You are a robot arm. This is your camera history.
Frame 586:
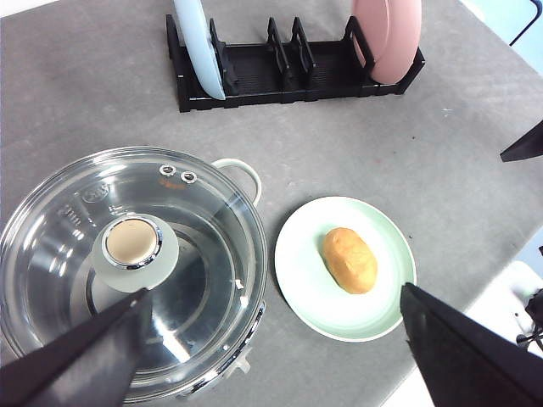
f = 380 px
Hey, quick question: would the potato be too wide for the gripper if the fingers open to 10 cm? No
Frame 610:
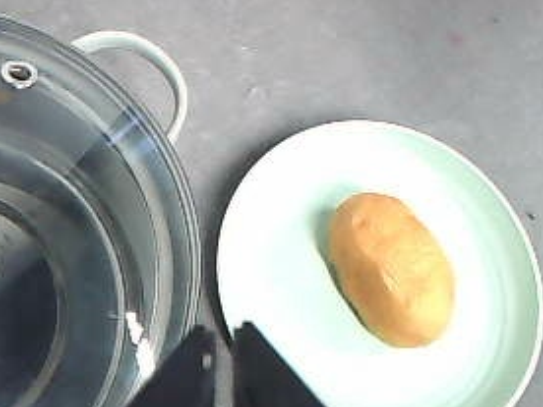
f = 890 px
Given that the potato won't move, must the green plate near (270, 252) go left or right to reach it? right
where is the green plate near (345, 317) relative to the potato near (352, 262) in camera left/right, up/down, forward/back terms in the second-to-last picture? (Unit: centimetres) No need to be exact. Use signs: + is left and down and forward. (+1, +8, +2)
